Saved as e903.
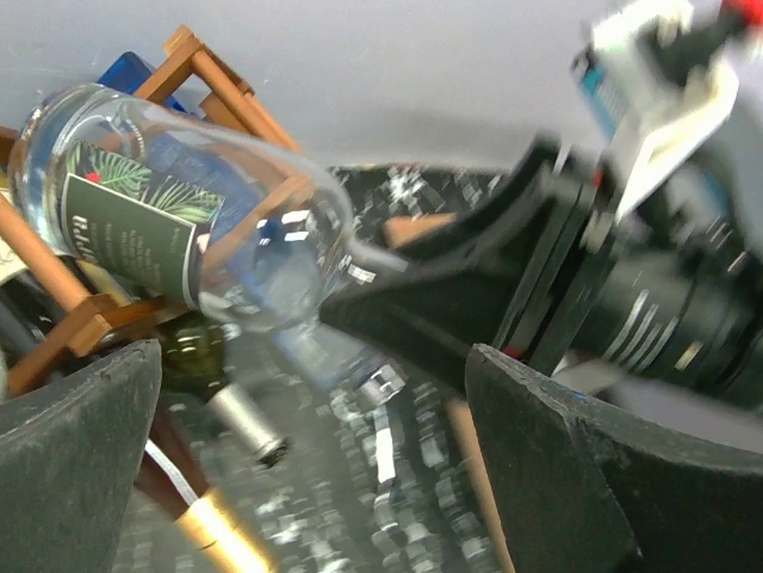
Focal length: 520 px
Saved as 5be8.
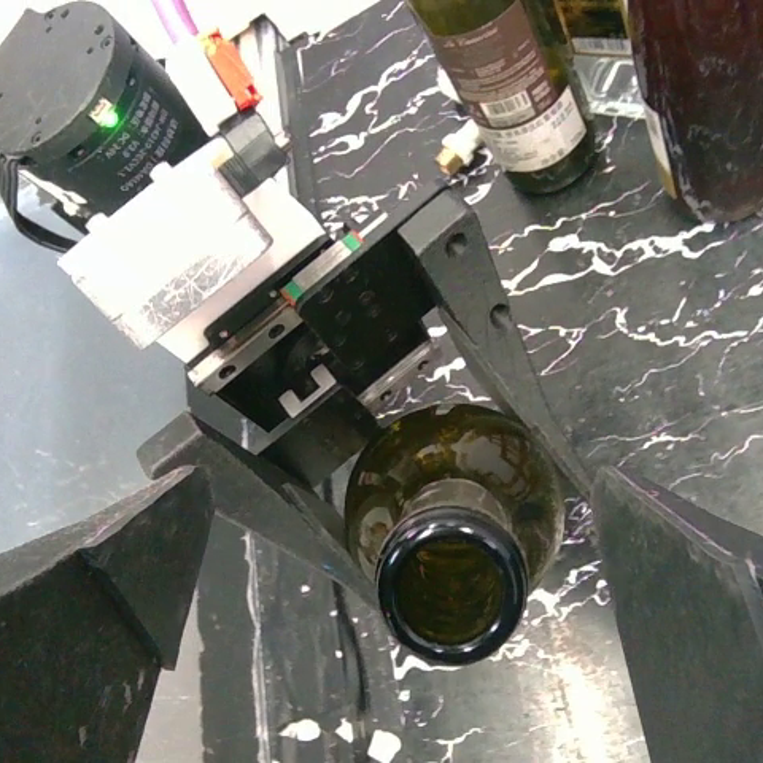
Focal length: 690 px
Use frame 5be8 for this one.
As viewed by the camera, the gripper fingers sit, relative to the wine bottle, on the left.
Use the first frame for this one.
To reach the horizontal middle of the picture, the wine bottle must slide right.
